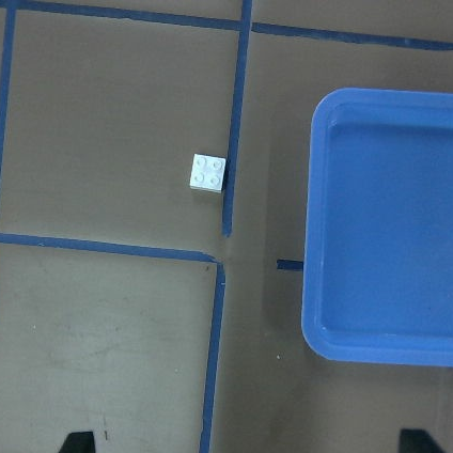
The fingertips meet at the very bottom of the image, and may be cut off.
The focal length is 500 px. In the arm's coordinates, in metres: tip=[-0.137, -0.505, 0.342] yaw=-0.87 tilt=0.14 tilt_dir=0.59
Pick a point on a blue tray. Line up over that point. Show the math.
Blue tray: pixel (427, 266)
Spot straight below the gripper: (221, 323)
Error right in the image ≈ 0.214 m
Error up in the image ≈ 0.055 m
Image right, in the arm's axes = (cos(yaw), sin(yaw)) = (cos(-0.87), sin(-0.87)) = (0.645, -0.764)
Image up, in the arm's axes = (-sin(yaw), cos(yaw)) = (0.764, 0.645)
Move = error right * image right + error up * image up = 0.214 * (0.645, -0.764) + 0.055 * (0.764, 0.645) = (0.180, -0.128) m
Goal = tip + move = (-0.137, -0.505) + (0.180, -0.128) = (0.043, -0.633) m
Length of the move = sqrt(0.180^2 + (-0.128)^2) = 0.221 m
Lined up already (within 0.02 m)? 0.221 >= 0.02, so no
